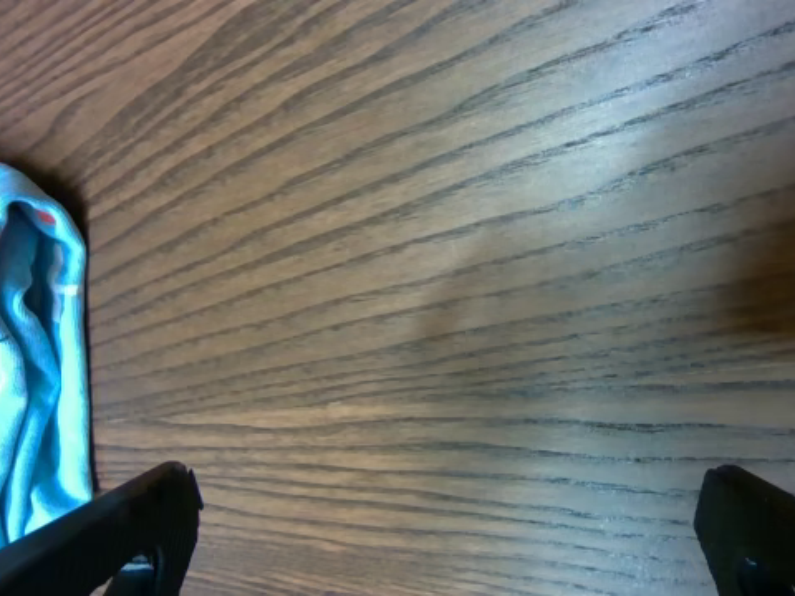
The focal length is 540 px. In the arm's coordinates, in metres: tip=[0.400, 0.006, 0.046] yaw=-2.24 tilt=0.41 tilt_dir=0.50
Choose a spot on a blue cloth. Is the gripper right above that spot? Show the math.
Blue cloth: at (5, 370)
Going straight down, the gripper lands at: (524, 374)
Offset right in the image ≈ -0.198 m
Offset up in the image ≈ -0.024 m
Image right, in the arm's axes = (cos(yaw), sin(yaw)) = (cos(-2.24), sin(-2.24)) = (-0.620, -0.784)
Image up, in the arm's axes = (-sin(yaw), cos(yaw)) = (0.784, -0.620)
Move = offset right · image right + offset up · image up = -0.198 · (-0.620, -0.784) + (-0.024) · (0.784, -0.620) = (0.104, 0.170) m
Target = tip + move = (0.400, 0.006) + (0.104, 0.170) = (0.504, 0.176) m
Distance to move = √(0.104² + 0.170²) = 0.199 m
Lined up (within 0.02 m)? 0.199 ≥ 0.02, so no
